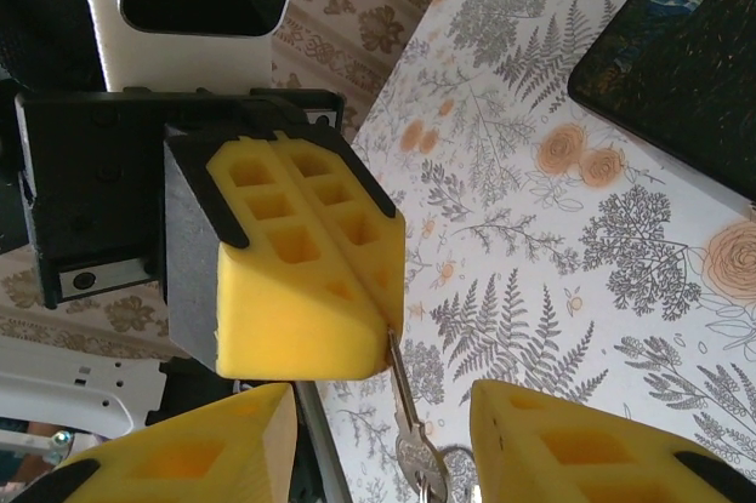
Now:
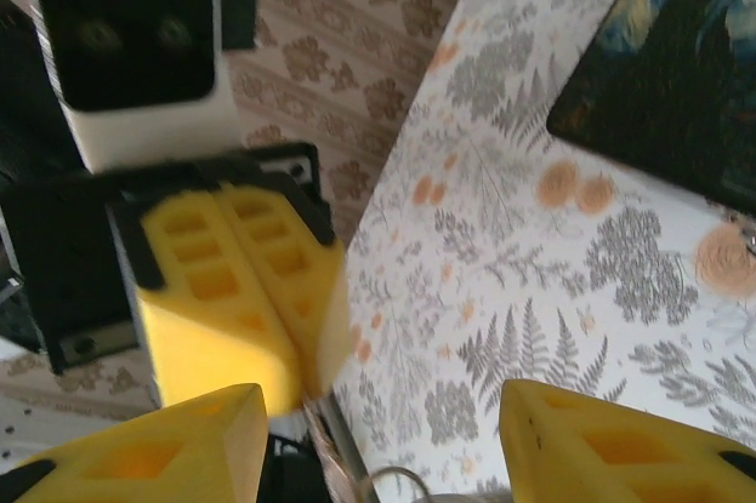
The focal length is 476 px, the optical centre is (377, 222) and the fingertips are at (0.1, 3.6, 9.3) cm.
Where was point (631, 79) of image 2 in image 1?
[681, 44]
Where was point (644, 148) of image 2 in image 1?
[685, 130]
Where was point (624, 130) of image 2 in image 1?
[663, 105]
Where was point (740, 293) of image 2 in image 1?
[749, 299]
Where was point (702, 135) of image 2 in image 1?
out of view
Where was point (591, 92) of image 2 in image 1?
[628, 54]
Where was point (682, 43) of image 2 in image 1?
[754, 6]
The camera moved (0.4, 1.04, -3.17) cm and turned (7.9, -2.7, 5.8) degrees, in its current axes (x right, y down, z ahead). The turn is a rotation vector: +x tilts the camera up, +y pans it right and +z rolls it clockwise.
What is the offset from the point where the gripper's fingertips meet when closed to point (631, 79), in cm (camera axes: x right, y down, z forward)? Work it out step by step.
Match in image 1: (681, 44)
Lens distortion: small
Without the rotation = (681, 44) rotated by (-7.9, 2.7, -5.8) degrees = (682, 81)
Disparity in x = 682 - 631 = 51 px
Pixels from centre = 682 - 377 = 305 px
Depth = (focal length * move right - pixels from centre * move ahead) / disparity = (476 * 0.4 - 305 * (-3.17)) / 51 = (190.4 - (-966.85)) / 51 = 1157.25 / 51 = 22.7 cm
Right of the camera ~ 12.3 cm
Down from the camera ~ -6.9 cm
Offset = (right, down, depth) - fingertips = (12.3, -6.9, 22.7) - (0.1, 3.6, 9.3) = (12.2, -10.5, 13.4) cm
If I closed now, would that point be between the fingertips? no
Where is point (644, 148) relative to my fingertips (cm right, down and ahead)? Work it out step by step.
Match in image 1: (685, 130)
Lens distortion: small
Without the rotation = (685, 130) rotated by (-7.9, 2.7, -5.8) degrees = (703, 163)
Disparity in x = 703 - 644 = 59 px
Pixels from centre = 703 - 377 = 326 px
Depth = (focal length * move right - pixels from centre * move ahead) / disparity = (476 * 0.4 - 326 * (-3.17)) / 59 = (190.4 - (-1033.42)) / 59 = 1223.82 / 59 = 20.7 cm
Right of the camera ~ 11.8 cm
Down from the camera ~ -3.3 cm
Offset = (right, down, depth) - fingertips = (11.8, -3.3, 20.7) - (0.1, 3.6, 9.3) = (11.7, -6.9, 11.4) cm
If I closed now, would that point be between the fingertips? no
